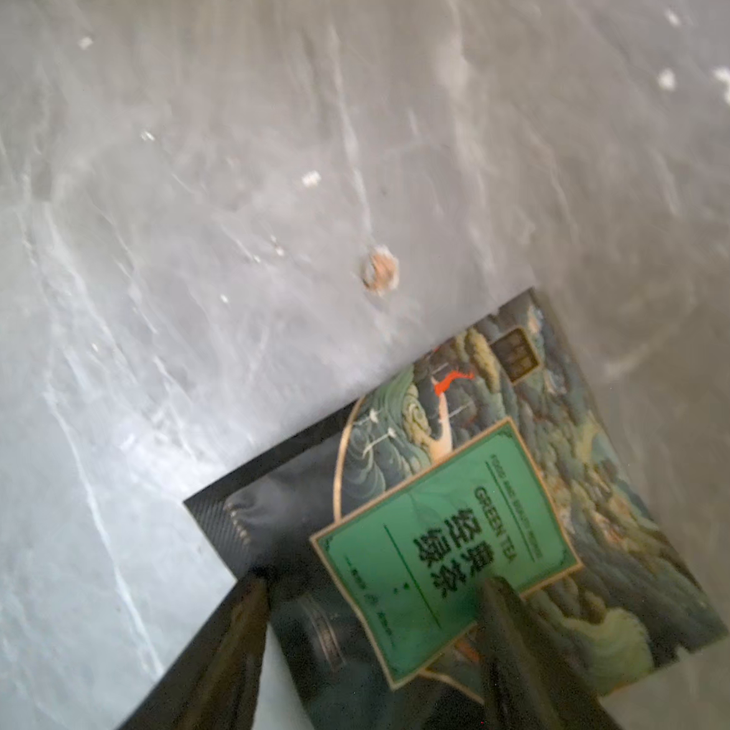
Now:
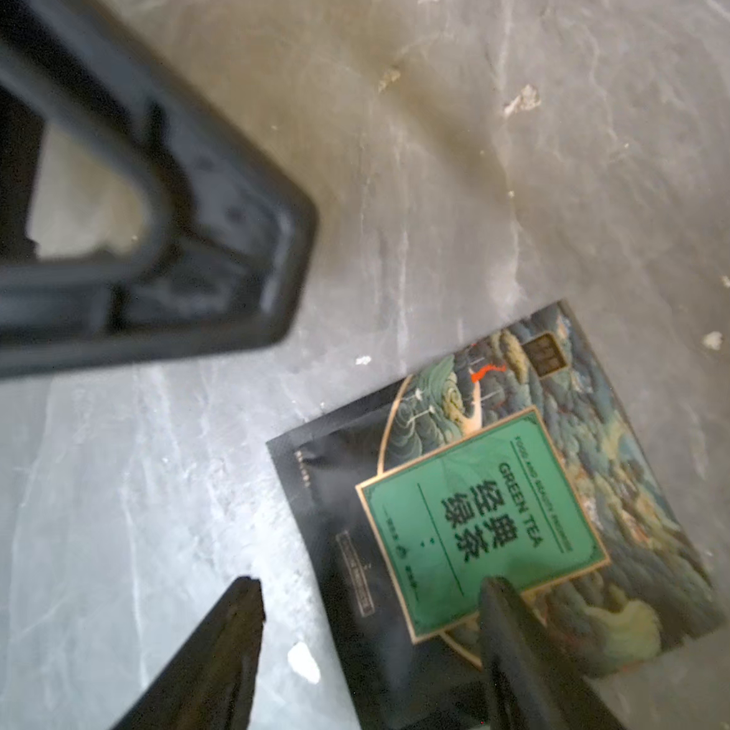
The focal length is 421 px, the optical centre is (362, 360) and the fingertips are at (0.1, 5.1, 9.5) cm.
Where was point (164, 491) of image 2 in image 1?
[102, 382]
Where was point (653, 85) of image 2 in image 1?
out of view
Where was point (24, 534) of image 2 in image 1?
out of view
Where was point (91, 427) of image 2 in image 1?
out of view
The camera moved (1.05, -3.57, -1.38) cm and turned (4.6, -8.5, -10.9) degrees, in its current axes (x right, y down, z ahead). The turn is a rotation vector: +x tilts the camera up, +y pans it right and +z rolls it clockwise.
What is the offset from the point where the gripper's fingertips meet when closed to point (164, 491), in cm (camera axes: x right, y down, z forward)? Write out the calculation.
Match in image 1: (102, 382)
Lens distortion: small
Without the rotation = (102, 382) rotated by (-4.6, 8.5, 10.9) degrees = (178, 373)
Parallax in y = 373 - 491 = -118 px
Pixels from centre = 373 - 360 = 13 px
Depth = (focal length * move down - pixels from centre * move ahead) / parallax = (421 * (-3.57) - 13 * (-1.38)) / (-118) = (-1502.97 - (-17.94)) / (-118) = -1485.03 / (-118) = 12.6 cm
Right of the camera: about -5.9 cm
Down from the camera: about 3.7 cm
Offset = (right, down, depth) - fingertips = (-5.9, 3.7, 12.6) - (0.1, 5.1, 9.5) = (-6.0, -1.4, 3.1) cm
Between the fingers? no
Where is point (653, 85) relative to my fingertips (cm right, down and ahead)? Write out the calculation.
Match in image 1: out of view, so can't triangulate
Estimated depth: about 12.1 cm
Right of the camera: about 8.4 cm
Down from the camera: about -7.4 cm
Offset = (right, down, depth) - fingertips = (8.4, -7.4, 12.1) - (0.1, 5.1, 9.5) = (8.3, -12.5, 2.6) cm
Between the fingers? no
